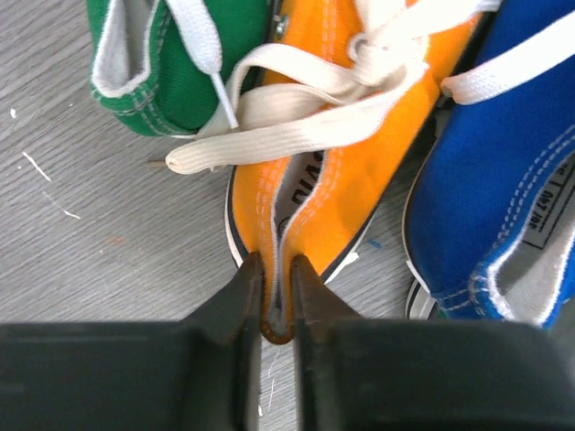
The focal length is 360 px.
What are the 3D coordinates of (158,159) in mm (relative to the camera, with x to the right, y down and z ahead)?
(-60, -26, 167)

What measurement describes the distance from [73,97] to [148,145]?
3.8 centimetres

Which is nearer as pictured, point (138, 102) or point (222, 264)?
point (138, 102)

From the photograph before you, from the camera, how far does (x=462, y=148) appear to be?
120mm

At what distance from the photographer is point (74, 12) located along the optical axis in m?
0.15

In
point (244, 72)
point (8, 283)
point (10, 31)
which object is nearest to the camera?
point (244, 72)

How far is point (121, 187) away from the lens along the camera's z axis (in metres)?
0.17

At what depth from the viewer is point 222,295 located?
0.321 ft

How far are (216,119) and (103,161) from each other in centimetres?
7.4

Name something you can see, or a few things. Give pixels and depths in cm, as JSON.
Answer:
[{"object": "blue shoe", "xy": [508, 178], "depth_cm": 10.7}, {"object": "green shoe", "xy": [151, 59], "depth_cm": 9.4}, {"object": "orange shoe", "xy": [343, 197], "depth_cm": 13.8}]

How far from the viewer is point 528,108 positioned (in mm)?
108

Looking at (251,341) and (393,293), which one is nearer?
(251,341)

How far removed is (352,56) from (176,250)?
0.12 metres

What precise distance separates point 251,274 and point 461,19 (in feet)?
0.36

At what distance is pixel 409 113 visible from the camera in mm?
137

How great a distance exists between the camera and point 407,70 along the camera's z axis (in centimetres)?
10.9

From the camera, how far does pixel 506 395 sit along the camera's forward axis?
30 millimetres

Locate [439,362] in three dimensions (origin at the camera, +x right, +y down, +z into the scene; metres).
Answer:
(0.013, 0.013, 0.032)
